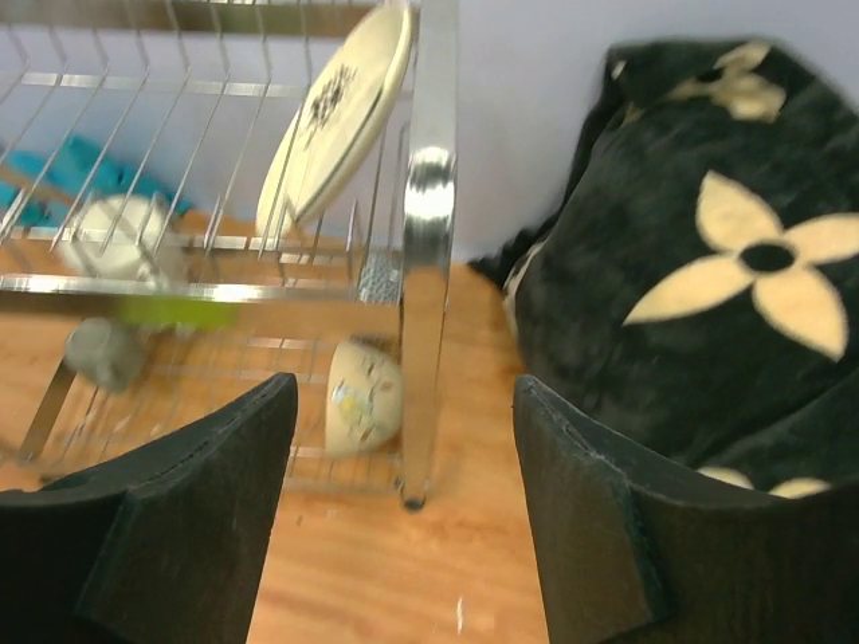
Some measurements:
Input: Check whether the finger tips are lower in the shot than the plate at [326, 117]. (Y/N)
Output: Y.
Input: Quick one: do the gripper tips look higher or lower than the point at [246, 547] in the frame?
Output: In the frame, the gripper tips appear higher than the point at [246, 547].
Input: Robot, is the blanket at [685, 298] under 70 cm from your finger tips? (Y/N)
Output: Y
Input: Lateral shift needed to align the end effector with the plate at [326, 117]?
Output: Compared with the fingertips, the plate at [326, 117] sits off to the side by 5.6 cm left.
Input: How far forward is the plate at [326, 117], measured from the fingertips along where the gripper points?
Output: In the pointing direction, the distance still to close between the jaws and the plate at [326, 117] is 23.0 cm.
